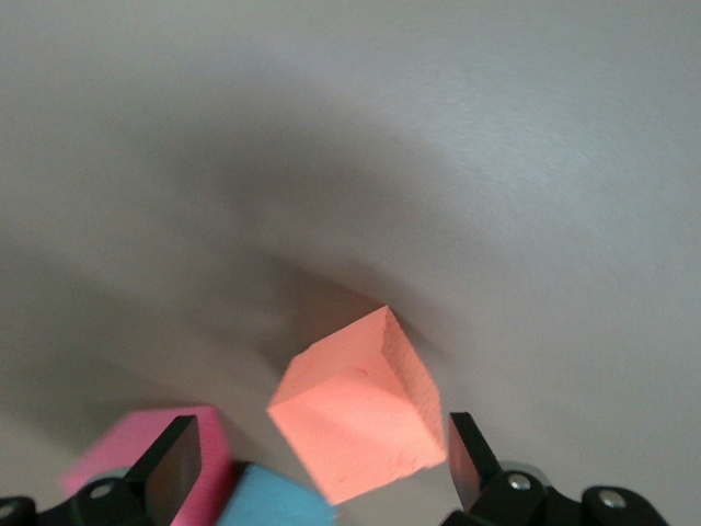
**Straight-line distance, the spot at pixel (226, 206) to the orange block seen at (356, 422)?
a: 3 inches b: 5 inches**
b

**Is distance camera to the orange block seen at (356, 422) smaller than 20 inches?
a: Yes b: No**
a

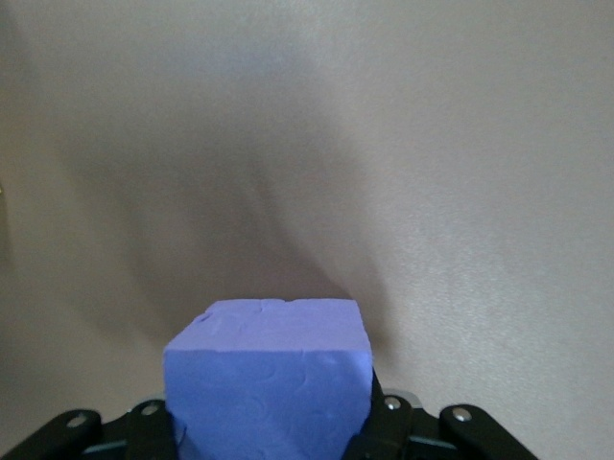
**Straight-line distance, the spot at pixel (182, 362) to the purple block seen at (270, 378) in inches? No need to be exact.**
1 inch

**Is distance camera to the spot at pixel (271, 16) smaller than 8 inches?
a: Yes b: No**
a

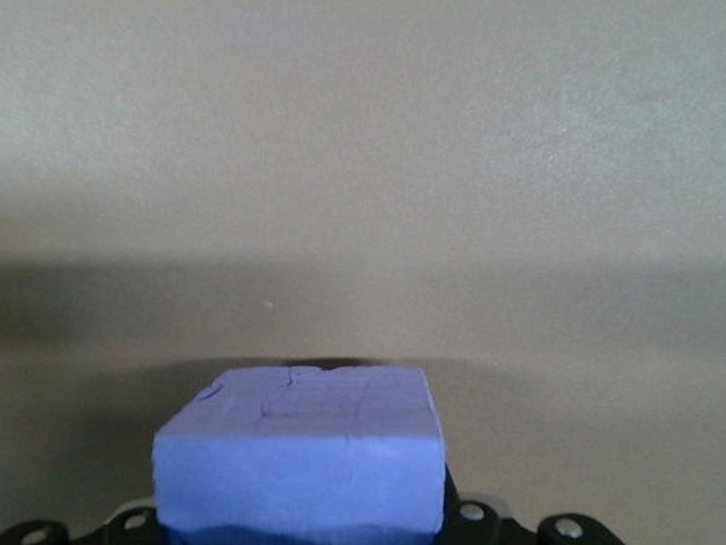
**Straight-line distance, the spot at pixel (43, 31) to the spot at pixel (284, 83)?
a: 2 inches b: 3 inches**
b

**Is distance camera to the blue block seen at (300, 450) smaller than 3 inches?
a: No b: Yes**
a

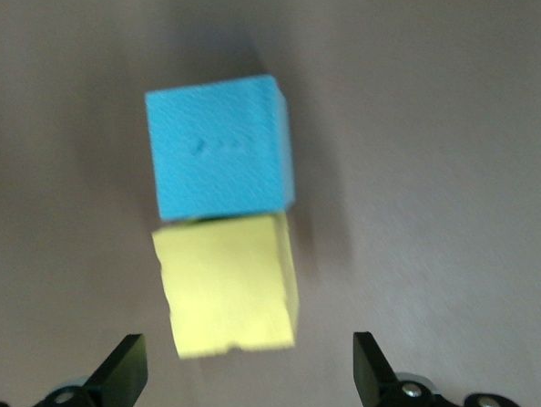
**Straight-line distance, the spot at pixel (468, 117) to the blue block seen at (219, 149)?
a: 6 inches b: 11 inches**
a

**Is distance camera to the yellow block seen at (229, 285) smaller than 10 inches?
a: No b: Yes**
b

